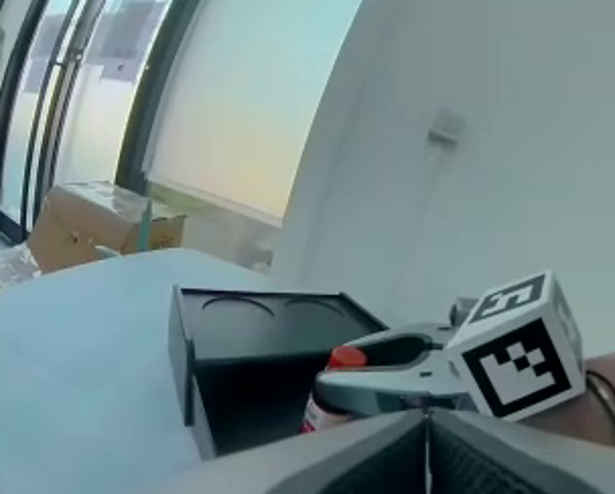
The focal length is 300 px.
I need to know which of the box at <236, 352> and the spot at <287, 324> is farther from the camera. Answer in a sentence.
That would be the spot at <287, 324>.
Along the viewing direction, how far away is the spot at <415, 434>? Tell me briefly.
87 millimeters, roughly.
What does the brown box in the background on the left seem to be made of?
Cardboard
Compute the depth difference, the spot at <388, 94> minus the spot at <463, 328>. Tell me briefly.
by 656 millimeters
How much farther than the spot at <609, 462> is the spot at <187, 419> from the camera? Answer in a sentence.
The spot at <187, 419> is 243 millimeters farther back.
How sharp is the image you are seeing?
Somewhat soft and blurry
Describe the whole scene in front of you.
A gripper with a cube of black-and-white square markers beside it is holding a small item with a red top next to an open black box. The box sits on a pale blue surface. Behind it are a brown box, tall glass panels and a plain pale wall.
